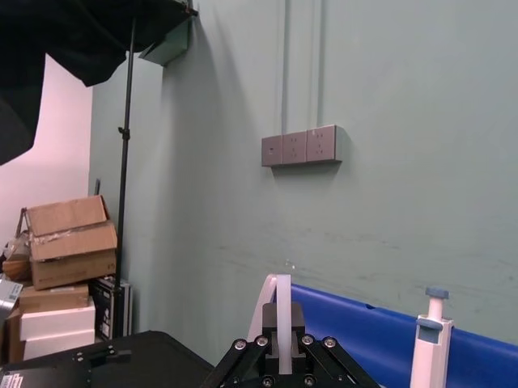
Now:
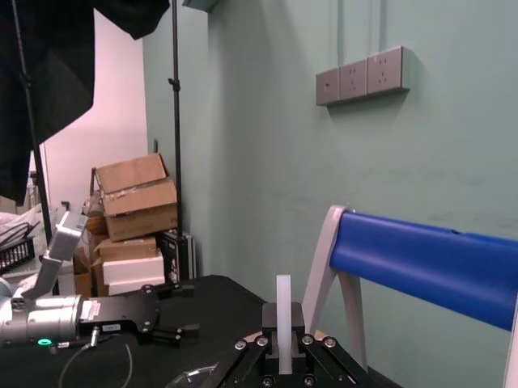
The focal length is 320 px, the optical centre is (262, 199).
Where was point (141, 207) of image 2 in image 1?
[75, 252]
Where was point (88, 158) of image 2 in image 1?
[19, 195]
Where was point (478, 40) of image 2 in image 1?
[394, 129]
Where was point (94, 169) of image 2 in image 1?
[24, 209]
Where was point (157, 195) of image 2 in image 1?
[95, 239]
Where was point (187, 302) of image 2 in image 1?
[120, 364]
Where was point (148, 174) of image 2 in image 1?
[86, 216]
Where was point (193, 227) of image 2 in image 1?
[131, 275]
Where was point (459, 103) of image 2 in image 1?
[381, 177]
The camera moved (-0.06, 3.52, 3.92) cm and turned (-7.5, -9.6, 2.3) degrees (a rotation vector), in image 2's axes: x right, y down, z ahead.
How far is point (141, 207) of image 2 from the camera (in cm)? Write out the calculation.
Match in image 1: (75, 252)
Lens distortion: small
Without the rotation = (75, 252) rotated by (7.5, 9.6, -2.3) degrees = (144, 213)
Parallax in y = 213 - 207 = 6 px, too small to triangulate
Depth by eye ~ 176.0 cm
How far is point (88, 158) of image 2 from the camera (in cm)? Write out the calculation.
Match in image 1: (19, 195)
Lens distortion: small
Without the rotation = (19, 195) rotated by (7.5, 9.6, -2.3) degrees = (92, 163)
Parallax in y = 163 - 158 = 5 px, too small to triangulate
Depth by eye ~ 238.9 cm
